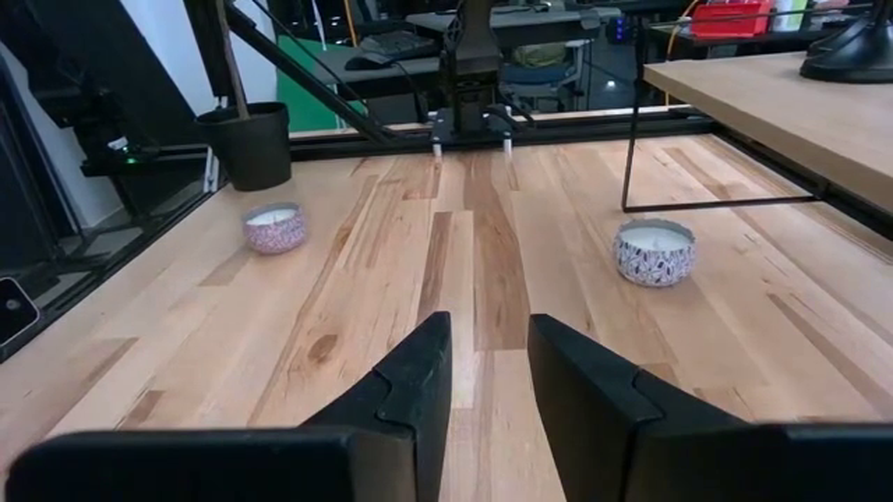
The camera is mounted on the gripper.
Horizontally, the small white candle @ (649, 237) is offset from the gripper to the right.
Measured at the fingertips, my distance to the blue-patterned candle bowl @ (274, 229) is 39.1 cm.
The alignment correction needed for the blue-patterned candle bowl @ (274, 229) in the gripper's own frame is 19.1 cm left and 8.0 cm down.
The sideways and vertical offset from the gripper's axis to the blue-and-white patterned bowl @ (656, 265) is 14.3 cm right and 7.6 cm down.
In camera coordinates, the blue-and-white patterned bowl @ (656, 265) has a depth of 34.7 cm.
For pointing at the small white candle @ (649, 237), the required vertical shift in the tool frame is down.
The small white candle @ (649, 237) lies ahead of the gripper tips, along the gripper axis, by 25.7 cm.
